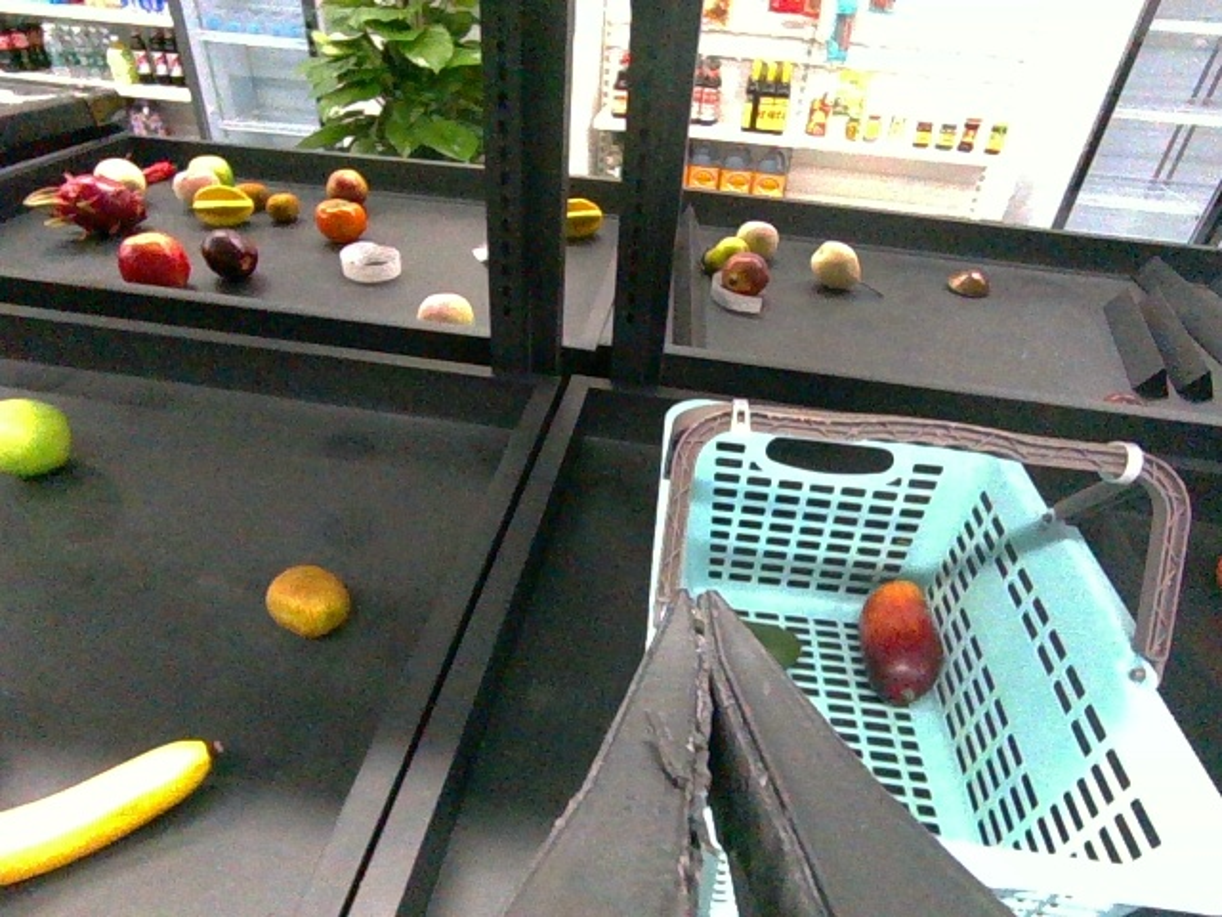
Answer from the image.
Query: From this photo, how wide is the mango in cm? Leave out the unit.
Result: 6.3
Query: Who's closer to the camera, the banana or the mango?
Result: banana
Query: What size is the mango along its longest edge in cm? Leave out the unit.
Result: 10.1
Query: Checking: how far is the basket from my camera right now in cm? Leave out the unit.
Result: 47.7
